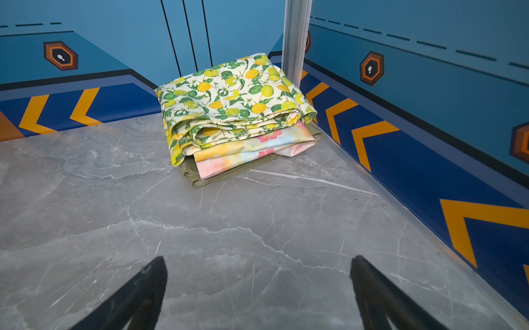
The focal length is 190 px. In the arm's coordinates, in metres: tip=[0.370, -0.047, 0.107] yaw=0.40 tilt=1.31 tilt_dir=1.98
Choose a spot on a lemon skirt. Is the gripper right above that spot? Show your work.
Lemon skirt: pixel (229, 96)
Spot straight below the gripper: (257, 313)
Gap right in the picture ~ -0.044 m
Gap up in the picture ~ 0.252 m
Picture right, in the arm's axes = (cos(yaw), sin(yaw)) = (cos(0.40), sin(0.40)) = (0.921, 0.389)
Picture up, in the arm's axes = (-sin(yaw), cos(yaw)) = (-0.389, 0.921)
Move = gap right * picture right + gap up * picture up = -0.044 * (0.921, 0.389) + 0.252 * (-0.389, 0.921) = (-0.139, 0.215) m
New position = tip + move = (0.370, -0.047) + (-0.139, 0.215) = (0.231, 0.168) m
Distance to move = sqrt((-0.139)**2 + 0.215**2) = 0.256 m
Lined up (within 0.02 m)? 0.256 >= 0.02, so no
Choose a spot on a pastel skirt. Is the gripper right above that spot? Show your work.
Pastel skirt: pixel (251, 149)
Spot straight below the gripper: (257, 313)
Gap right in the picture ~ -0.008 m
Gap up in the picture ~ 0.164 m
Picture right, in the arm's axes = (cos(yaw), sin(yaw)) = (cos(0.40), sin(0.40)) = (0.921, 0.389)
Picture up, in the arm's axes = (-sin(yaw), cos(yaw)) = (-0.389, 0.921)
Move = gap right * picture right + gap up * picture up = -0.008 * (0.921, 0.389) + 0.164 * (-0.389, 0.921) = (-0.071, 0.148) m
New position = tip + move = (0.370, -0.047) + (-0.071, 0.148) = (0.299, 0.101) m
Distance to move = sqrt((-0.071)**2 + 0.148**2) = 0.164 m
Lined up (within 0.02 m)? 0.164 >= 0.02, so no
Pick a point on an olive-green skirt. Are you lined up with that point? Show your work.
Olive-green skirt: pixel (211, 178)
Spot straight below the gripper: (257, 313)
Gap right in the picture ~ -0.066 m
Gap up in the picture ~ 0.145 m
Picture right, in the arm's axes = (cos(yaw), sin(yaw)) = (cos(0.40), sin(0.40)) = (0.921, 0.389)
Picture up, in the arm's axes = (-sin(yaw), cos(yaw)) = (-0.389, 0.921)
Move = gap right * picture right + gap up * picture up = -0.066 * (0.921, 0.389) + 0.145 * (-0.389, 0.921) = (-0.117, 0.108) m
New position = tip + move = (0.370, -0.047) + (-0.117, 0.108) = (0.253, 0.061) m
Distance to move = sqrt((-0.117)**2 + 0.108**2) = 0.159 m
Lined up (within 0.02 m)? 0.159 >= 0.02, so no
